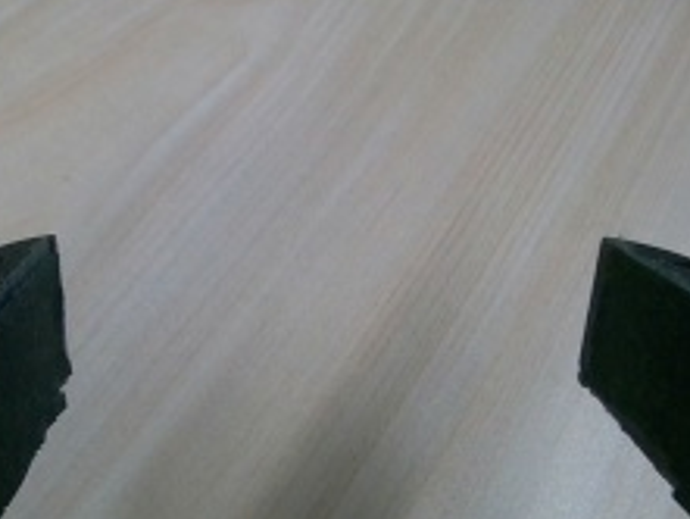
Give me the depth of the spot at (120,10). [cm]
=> Maybe 18.3 centimetres.
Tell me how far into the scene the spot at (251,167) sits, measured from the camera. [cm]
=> 16.6 centimetres or so.
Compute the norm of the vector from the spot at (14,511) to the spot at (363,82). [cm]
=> Close to 13.2 centimetres.
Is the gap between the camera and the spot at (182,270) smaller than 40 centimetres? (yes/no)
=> yes
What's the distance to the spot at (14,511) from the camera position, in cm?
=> About 12.2 centimetres from the camera.
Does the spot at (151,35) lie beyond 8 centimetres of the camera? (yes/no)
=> yes
